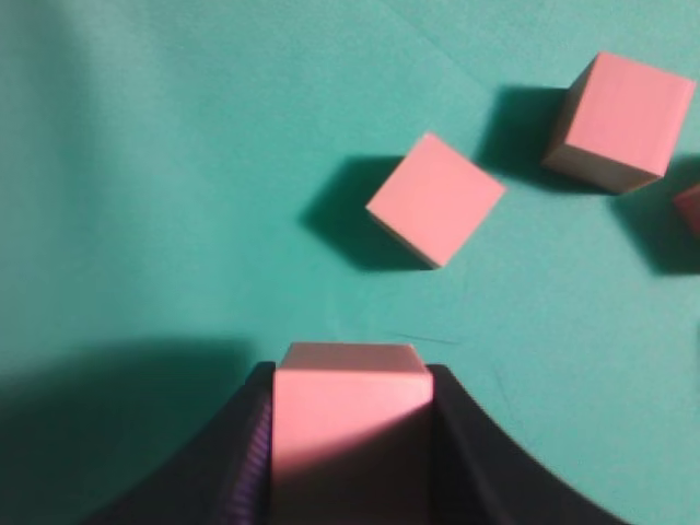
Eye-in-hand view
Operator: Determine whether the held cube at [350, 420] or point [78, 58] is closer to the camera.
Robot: The held cube at [350, 420]
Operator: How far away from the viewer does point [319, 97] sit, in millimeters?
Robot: Roughly 201 mm
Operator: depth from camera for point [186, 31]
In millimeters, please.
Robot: Roughly 209 mm
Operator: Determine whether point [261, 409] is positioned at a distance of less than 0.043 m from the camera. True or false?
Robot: False
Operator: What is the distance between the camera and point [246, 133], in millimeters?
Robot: Roughly 201 mm
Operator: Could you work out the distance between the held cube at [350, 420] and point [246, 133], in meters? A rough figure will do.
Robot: Roughly 0.13 m
